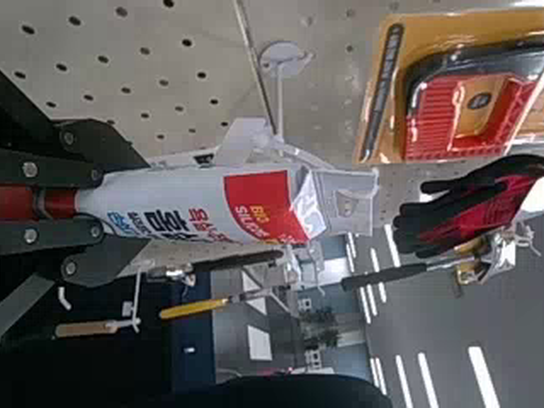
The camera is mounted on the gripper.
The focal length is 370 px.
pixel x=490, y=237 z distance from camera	0.491m
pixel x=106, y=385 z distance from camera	1.369m
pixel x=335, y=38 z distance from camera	0.258m
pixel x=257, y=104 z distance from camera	0.312m
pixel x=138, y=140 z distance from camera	0.339m
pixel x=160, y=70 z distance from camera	0.272m
